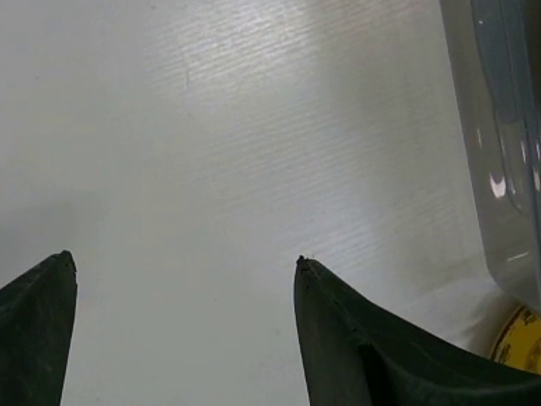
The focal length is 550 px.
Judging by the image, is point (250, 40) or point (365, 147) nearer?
point (250, 40)

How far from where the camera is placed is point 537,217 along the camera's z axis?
0.980 feet

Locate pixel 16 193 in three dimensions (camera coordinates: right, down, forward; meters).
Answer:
(-0.138, -0.005, 0.286)

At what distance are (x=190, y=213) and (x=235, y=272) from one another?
0.048 m

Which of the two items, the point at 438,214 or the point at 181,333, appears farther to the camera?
the point at 438,214

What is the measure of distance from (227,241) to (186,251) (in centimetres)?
2.5

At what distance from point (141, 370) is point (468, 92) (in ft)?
0.886

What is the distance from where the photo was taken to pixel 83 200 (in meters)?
0.299

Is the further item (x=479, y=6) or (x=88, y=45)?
(x=479, y=6)

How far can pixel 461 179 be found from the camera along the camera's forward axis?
1.242ft

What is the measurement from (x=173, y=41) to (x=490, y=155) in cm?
22.3

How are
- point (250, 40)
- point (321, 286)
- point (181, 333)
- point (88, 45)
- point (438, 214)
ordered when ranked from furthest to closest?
point (438, 214)
point (181, 333)
point (250, 40)
point (88, 45)
point (321, 286)

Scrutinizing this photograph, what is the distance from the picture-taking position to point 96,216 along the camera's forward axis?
304mm

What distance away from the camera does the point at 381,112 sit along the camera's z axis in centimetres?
34.8

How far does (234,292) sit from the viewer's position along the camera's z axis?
0.342 m

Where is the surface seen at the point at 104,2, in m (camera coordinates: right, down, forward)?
(-0.087, -0.105, 0.282)

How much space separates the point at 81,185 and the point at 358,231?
175 millimetres

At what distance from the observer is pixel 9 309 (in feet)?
0.321

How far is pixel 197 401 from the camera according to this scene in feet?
1.149

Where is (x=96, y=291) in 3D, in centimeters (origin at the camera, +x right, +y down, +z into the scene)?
(-10.1, 5.1, 31.3)

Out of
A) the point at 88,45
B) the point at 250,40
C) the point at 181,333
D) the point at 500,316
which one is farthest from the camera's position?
the point at 500,316

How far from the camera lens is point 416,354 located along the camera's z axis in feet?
0.276

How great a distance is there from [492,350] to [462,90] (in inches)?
7.37
